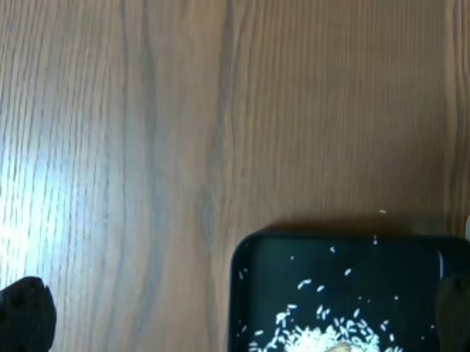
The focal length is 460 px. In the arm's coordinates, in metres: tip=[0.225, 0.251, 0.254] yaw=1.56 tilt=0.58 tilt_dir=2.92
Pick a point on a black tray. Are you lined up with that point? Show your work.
Black tray: pixel (399, 266)
Where the gripper would land: (191, 218)
Offset right in the image ≈ 0.167 m
Offset up in the image ≈ -0.037 m
Image right, in the arm's axes = (cos(yaw), sin(yaw)) = (cos(1.56), sin(1.56)) = (0.011, 1.000)
Image up, in the arm's axes = (-sin(yaw), cos(yaw)) = (-1.000, 0.011)
Move = offset right × image right + offset up × image up = 0.167 × (0.011, 1.000) + (-0.037) × (-1.000, 0.011) = (0.039, 0.167) m
New position = tip + move = (0.225, 0.251) + (0.039, 0.167) = (0.264, 0.418) m
Distance to move = √(0.039² + 0.167²) = 0.171 m
Lined up (within 0.02 m)? 0.171 ≥ 0.02, so no
